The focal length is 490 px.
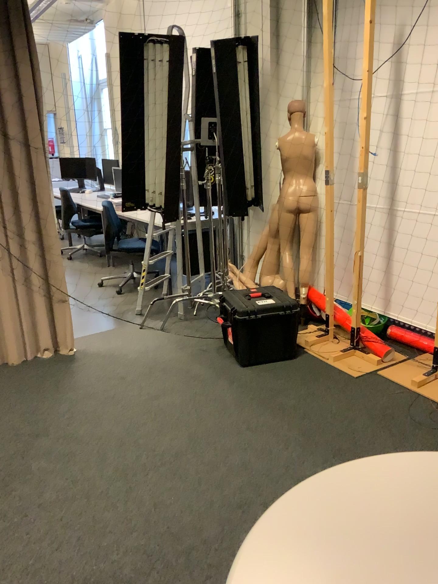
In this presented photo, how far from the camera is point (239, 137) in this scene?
3.70 metres

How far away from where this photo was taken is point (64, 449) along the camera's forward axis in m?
2.47

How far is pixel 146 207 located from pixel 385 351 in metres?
2.12

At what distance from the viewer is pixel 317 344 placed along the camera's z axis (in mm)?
3494

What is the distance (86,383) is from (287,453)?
1.43m

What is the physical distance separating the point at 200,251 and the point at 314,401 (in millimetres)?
2242

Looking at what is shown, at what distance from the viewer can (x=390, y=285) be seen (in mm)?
3553

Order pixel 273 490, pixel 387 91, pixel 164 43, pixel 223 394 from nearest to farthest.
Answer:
pixel 273 490, pixel 223 394, pixel 387 91, pixel 164 43

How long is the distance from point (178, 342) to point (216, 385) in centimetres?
76

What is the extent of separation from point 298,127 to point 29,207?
6.83ft

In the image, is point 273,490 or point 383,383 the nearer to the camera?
point 273,490

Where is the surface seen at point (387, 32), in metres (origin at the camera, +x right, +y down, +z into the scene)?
(1.13, -1.68, 3.22)

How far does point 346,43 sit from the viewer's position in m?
3.53

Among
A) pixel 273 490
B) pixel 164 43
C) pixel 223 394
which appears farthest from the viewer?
pixel 164 43

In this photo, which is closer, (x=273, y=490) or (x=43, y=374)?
(x=273, y=490)

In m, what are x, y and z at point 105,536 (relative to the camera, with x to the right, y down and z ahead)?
(-0.45, 1.00, 1.93)

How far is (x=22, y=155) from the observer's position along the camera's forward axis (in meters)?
3.24

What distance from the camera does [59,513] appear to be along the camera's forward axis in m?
2.05

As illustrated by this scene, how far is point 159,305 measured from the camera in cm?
448

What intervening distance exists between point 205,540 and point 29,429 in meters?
1.26

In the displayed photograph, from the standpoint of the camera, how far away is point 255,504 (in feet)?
6.78

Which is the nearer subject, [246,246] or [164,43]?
[164,43]

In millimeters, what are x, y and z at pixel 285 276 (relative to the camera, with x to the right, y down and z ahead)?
(562, -80, 4062)
